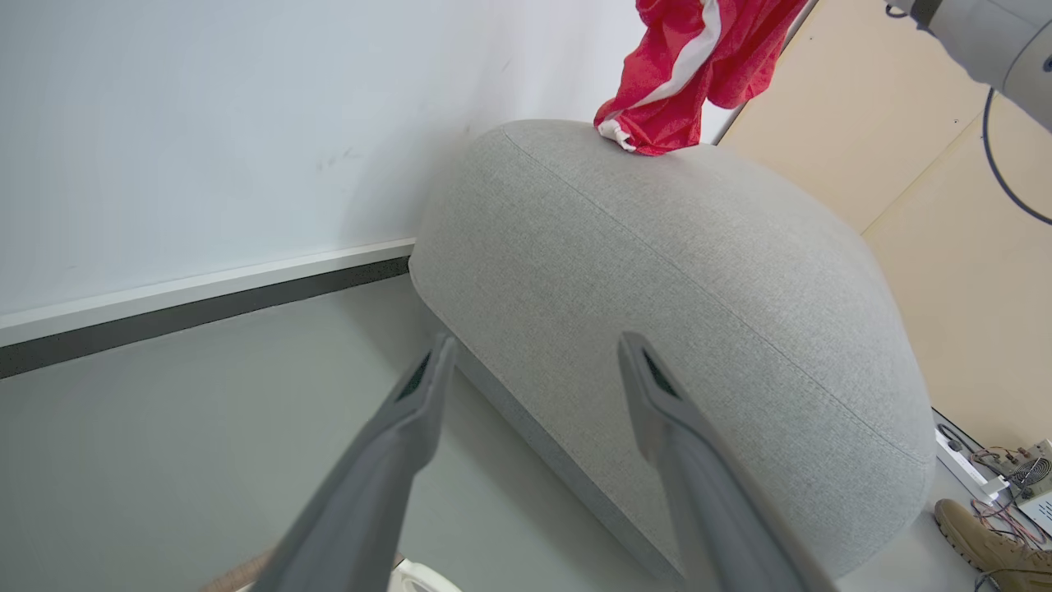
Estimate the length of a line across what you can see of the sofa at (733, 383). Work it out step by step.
Physical size ≈ 51.4 cm
Opposite edges: (496, 128), (885, 546)
Size in pixels = √((885 - 496)² + (546 - 128)²) = 571 px
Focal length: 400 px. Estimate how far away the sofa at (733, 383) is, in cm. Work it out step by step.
Depth = focal length · physical size / size in pixels = 400 · 51.4 / 571 = 36.0 cm
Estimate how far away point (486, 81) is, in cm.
54.3
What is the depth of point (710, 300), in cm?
33.7
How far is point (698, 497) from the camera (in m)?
0.064
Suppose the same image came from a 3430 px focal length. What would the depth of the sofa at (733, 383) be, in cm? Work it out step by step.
Depth = focal length · physical size / size in pixels = 3430 · 51.4 / 571 = 308.8 cm
